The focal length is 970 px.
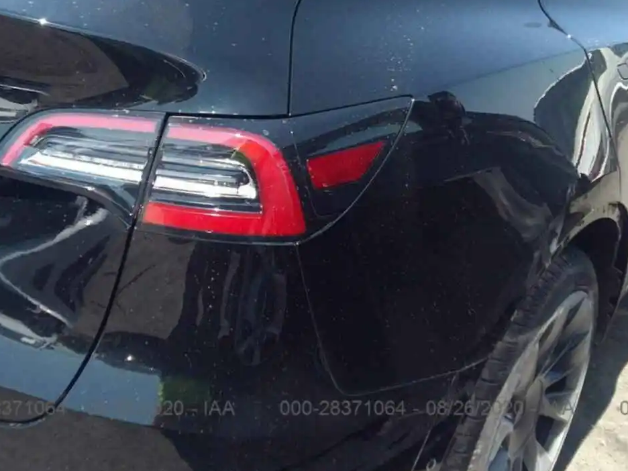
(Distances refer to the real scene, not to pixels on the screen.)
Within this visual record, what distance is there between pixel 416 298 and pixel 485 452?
0.46 m

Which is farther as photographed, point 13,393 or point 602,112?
point 602,112

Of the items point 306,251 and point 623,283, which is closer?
point 306,251

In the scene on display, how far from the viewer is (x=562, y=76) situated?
198 cm

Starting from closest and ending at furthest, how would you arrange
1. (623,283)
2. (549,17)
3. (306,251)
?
(306,251) → (549,17) → (623,283)

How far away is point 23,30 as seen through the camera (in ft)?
4.69

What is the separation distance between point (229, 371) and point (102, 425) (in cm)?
21

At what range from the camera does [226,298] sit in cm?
143

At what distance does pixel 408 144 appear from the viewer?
5.20ft

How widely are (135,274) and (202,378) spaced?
0.60ft

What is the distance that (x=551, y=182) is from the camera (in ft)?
6.32

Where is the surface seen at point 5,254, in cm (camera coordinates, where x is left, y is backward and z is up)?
(48, -150, -3)

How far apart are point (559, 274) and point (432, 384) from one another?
1.67 ft

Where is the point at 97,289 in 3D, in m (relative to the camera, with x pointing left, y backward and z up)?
(0.32, -1.46, -0.08)

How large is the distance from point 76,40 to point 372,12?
50cm

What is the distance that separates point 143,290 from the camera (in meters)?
1.43

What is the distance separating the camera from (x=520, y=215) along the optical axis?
1847 millimetres

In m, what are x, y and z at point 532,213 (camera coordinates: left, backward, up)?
(-0.41, -1.88, 0.04)

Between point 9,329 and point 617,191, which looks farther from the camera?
point 617,191

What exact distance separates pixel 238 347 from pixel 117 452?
0.25m

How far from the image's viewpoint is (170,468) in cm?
150

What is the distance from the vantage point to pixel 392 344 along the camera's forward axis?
1.60m

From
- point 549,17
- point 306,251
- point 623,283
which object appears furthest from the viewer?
point 623,283
